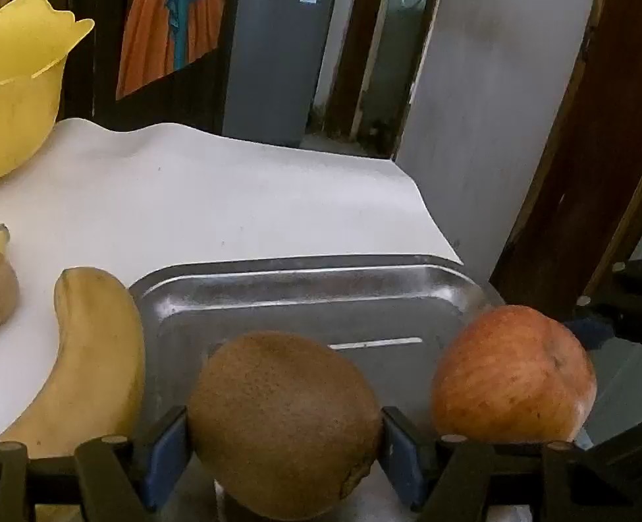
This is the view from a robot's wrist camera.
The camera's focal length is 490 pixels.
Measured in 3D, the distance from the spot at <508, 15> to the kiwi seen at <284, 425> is 122 cm.
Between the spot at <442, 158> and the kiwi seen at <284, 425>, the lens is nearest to the kiwi seen at <284, 425>.
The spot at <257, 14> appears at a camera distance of 156 cm.
